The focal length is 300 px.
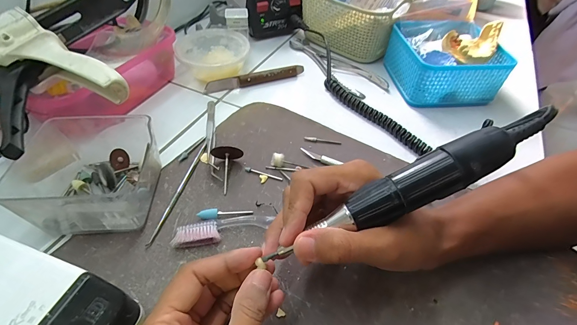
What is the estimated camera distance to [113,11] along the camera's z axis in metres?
0.346

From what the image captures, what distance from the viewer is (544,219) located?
252 mm

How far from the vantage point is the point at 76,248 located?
25.3 centimetres

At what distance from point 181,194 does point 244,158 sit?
7.6 centimetres

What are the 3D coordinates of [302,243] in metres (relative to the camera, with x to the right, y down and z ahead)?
(0.009, 0.049, 0.180)

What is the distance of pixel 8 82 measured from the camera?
0.859ft

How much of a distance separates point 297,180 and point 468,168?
0.103m

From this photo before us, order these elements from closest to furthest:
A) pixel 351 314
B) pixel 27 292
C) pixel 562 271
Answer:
pixel 27 292 → pixel 351 314 → pixel 562 271

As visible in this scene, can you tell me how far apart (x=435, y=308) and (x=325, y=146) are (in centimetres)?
19.2

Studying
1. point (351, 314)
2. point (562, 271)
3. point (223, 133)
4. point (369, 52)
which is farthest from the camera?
point (369, 52)

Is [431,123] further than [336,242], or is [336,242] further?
[431,123]

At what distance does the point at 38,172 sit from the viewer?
0.306m

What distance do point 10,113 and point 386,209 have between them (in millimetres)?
309

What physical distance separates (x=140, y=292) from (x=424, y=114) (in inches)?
15.07

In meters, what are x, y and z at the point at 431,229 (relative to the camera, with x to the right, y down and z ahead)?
(0.099, 0.046, 0.206)

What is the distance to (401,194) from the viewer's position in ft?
0.593

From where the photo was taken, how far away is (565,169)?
0.266 metres

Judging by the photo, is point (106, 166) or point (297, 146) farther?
point (297, 146)

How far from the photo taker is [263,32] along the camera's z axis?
0.525 metres

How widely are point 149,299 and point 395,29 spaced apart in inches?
17.64

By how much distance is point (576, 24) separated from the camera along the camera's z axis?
4.384ft

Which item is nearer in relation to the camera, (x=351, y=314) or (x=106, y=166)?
(x=351, y=314)

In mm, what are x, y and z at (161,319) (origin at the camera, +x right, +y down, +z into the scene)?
(-70, 86, 164)
